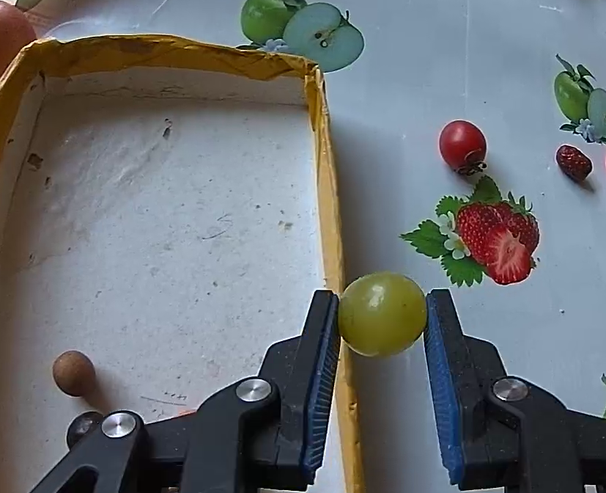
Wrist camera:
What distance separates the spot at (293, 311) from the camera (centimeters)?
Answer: 22.3cm
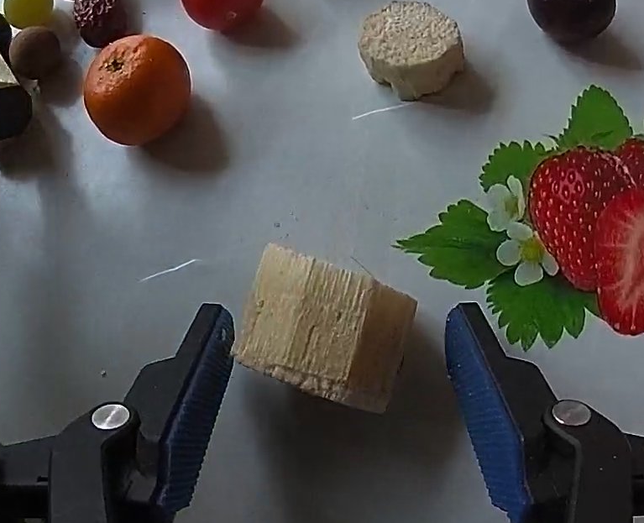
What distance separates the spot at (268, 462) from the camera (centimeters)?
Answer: 12.4cm
